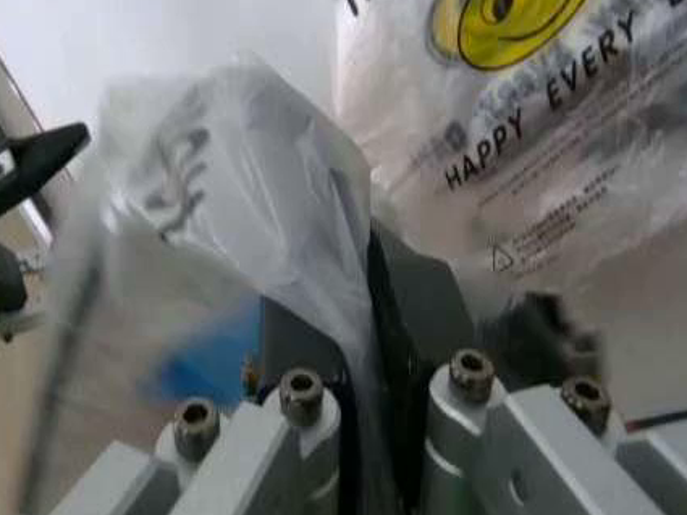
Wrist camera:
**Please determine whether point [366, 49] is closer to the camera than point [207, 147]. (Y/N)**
N.

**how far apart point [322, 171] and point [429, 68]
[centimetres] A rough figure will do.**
31cm.

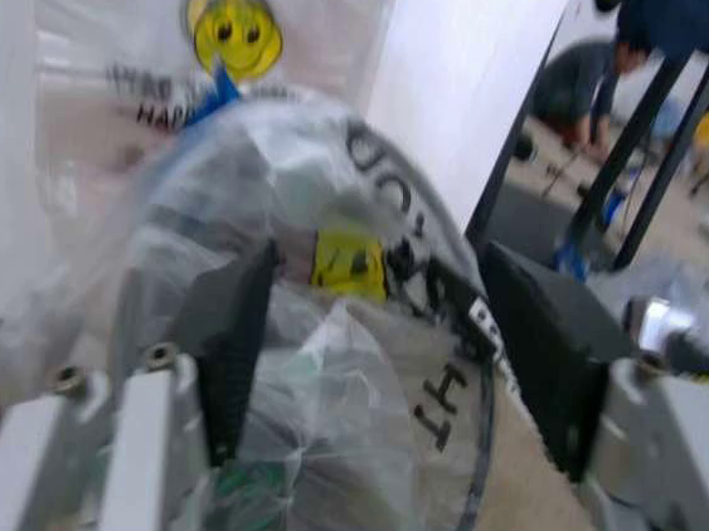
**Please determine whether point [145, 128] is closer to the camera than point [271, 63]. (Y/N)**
Y.

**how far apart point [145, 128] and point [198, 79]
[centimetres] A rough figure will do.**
6cm.

